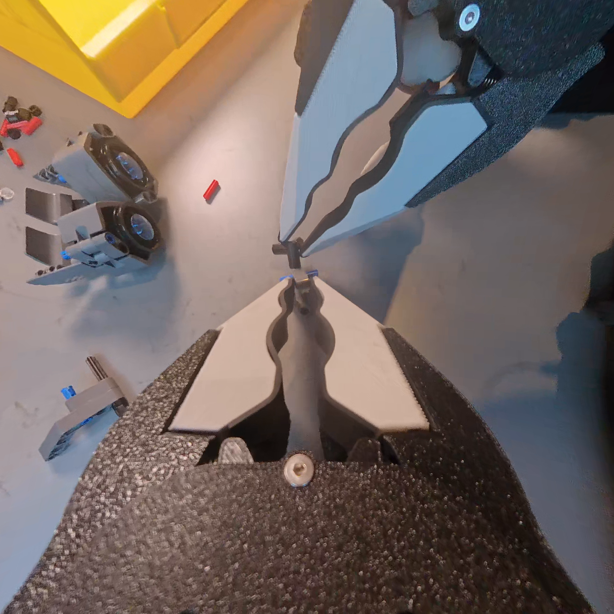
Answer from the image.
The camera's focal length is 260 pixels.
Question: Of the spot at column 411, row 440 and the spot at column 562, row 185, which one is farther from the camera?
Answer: The spot at column 562, row 185.

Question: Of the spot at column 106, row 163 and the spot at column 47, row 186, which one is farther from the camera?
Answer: The spot at column 47, row 186.

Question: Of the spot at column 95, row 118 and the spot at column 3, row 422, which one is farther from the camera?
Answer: The spot at column 95, row 118.

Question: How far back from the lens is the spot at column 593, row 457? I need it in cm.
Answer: 14.5 cm.

